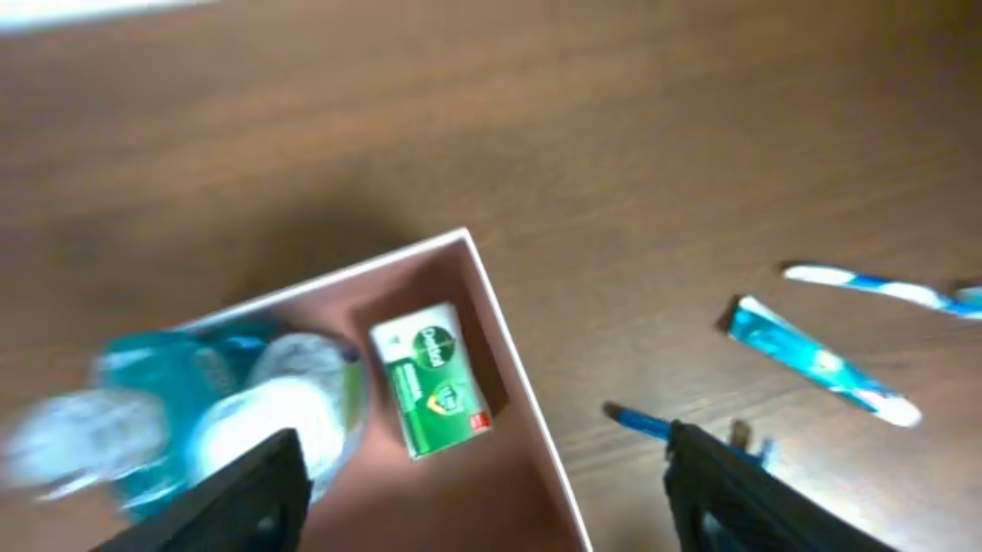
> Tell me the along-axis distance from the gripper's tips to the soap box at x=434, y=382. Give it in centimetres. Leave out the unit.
18.5
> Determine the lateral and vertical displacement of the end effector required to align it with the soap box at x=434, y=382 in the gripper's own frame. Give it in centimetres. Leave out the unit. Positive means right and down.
[-3.6, 12.8]
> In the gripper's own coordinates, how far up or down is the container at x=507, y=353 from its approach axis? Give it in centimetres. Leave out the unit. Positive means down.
8.8
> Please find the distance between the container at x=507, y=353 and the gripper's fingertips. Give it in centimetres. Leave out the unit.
18.3
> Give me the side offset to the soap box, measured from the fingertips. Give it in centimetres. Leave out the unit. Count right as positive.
-3.6
